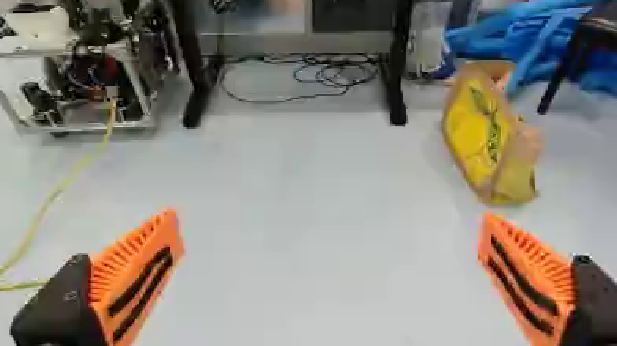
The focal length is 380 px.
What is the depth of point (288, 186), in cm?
136.0
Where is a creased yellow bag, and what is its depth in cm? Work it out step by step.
Location: (483, 140)
Edge pixels: (465, 65), (514, 204)
Size in pixels = sqrt((514 - 465)**2 + (204 - 65)**2) = 147 px
Physical size ~ 52.2 cm
Distance from the camera = focal length * physical size / size in pixels = 380 * 52.2 / 147 = 134.9 cm
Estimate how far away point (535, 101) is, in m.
1.761
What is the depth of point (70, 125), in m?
1.467
